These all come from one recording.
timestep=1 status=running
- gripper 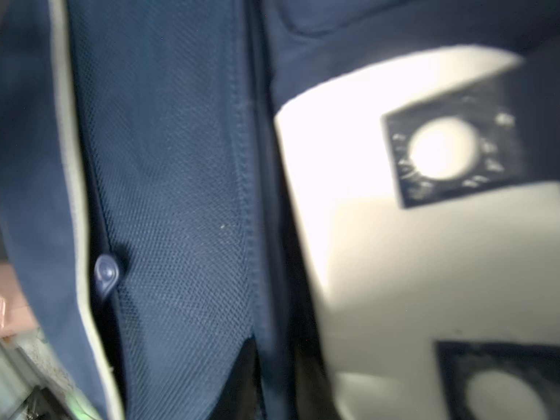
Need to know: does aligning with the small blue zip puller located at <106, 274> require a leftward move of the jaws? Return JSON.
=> {"answer": true}
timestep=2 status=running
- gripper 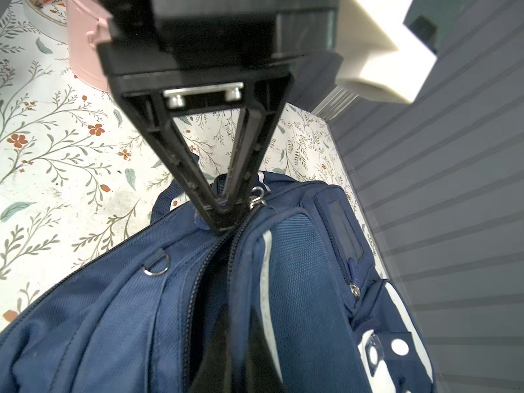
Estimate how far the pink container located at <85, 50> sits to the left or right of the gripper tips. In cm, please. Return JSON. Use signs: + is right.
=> {"right_cm": -19}
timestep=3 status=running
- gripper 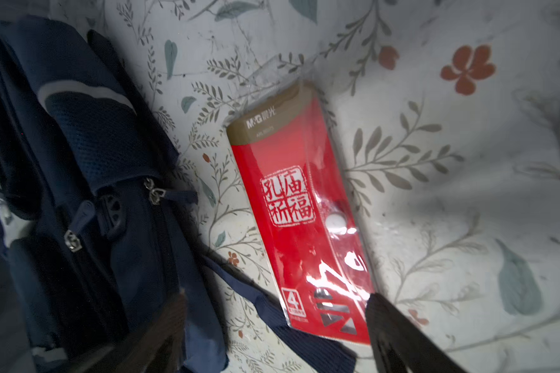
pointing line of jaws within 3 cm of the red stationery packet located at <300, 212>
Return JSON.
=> {"answer": true}
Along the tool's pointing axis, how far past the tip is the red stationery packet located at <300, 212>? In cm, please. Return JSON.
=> {"answer_cm": 6}
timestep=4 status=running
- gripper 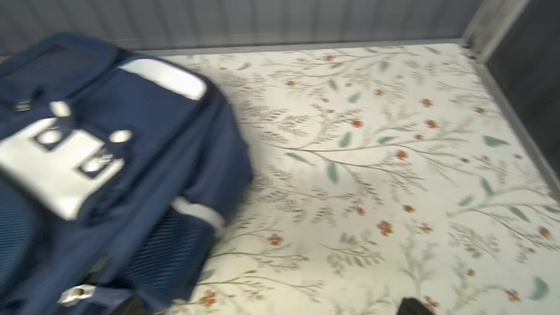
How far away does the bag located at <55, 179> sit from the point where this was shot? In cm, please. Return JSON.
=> {"answer_cm": 22}
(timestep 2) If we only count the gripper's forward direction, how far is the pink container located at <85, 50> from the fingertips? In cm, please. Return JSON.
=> {"answer_cm": 27}
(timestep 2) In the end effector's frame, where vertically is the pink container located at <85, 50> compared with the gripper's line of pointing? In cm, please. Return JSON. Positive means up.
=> {"up_cm": 11}
